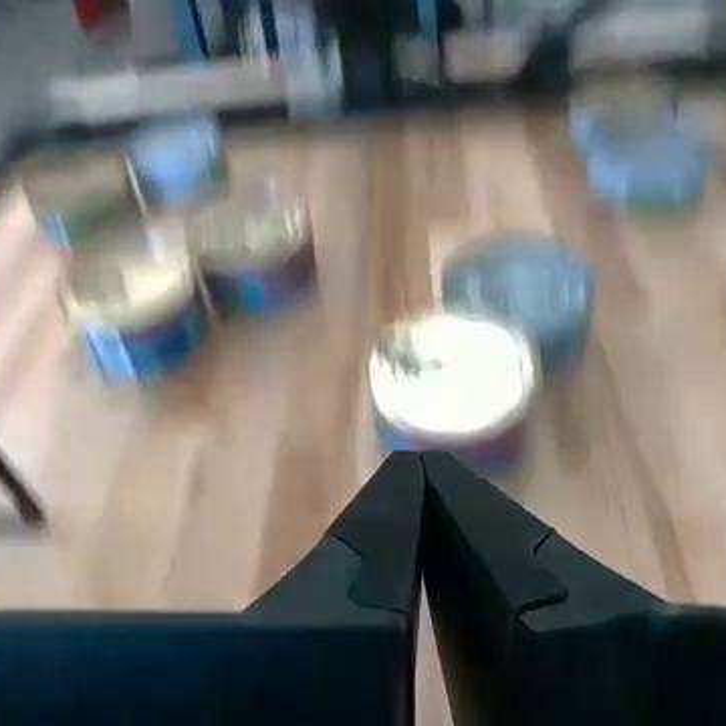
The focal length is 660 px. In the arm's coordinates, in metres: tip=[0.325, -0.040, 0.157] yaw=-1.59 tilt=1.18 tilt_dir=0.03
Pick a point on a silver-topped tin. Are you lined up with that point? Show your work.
Silver-topped tin: at (452, 378)
Going straight down, the gripper lands: below the picture
Error right in the picture: about 0.015 m
Error up in the picture: about 0.157 m
Picture right, in the arm's axes = (cos(yaw), sin(yaw)) = (cos(-1.59), sin(-1.59)) = (-0.019, -1.000)
Picture up, in the arm's axes = (-sin(yaw), cos(yaw)) = (1.000, -0.019)
Move = error right * picture right + error up * picture up = 0.015 * (-0.019, -1.000) + 0.157 * (1.000, -0.019) = (0.157, -0.018) m
New position = tip + move = (0.325, -0.040) + (0.157, -0.018) = (0.482, -0.058) m
Distance to move = sqrt(0.157^2 + (-0.018)^2) = 0.158 m
Lined up (within 0.02 m)? 0.158 >= 0.02, so no
